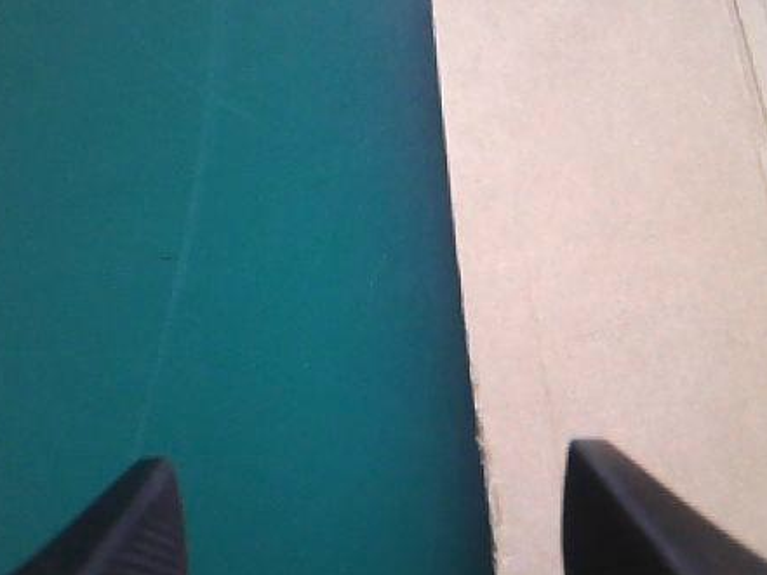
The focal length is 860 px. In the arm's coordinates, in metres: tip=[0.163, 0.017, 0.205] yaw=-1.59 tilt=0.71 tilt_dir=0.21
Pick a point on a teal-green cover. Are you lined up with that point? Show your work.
Teal-green cover: pixel (73, 174)
Going straight down, the gripper lands at: (463, 544)
Gap right in the picture: about -0.142 m
Gap up in the picture: about 0.142 m
Picture right, in the arm's axes = (cos(yaw), sin(yaw)) = (cos(-1.59), sin(-1.59)) = (-0.019, -1.000)
Picture up, in the arm's axes = (-sin(yaw), cos(yaw)) = (1.000, -0.019)
Move = gap right * picture right + gap up * picture up = -0.142 * (-0.019, -1.000) + 0.142 * (1.000, -0.019) = (0.145, 0.139) m
Goal = tip + move = (0.163, 0.017) + (0.145, 0.139) = (0.308, 0.156) m
Distance to move = sqrt(0.145^2 + 0.139^2) = 0.201 m
Lined up (within 0.02 m)? 0.201 >= 0.02, so no
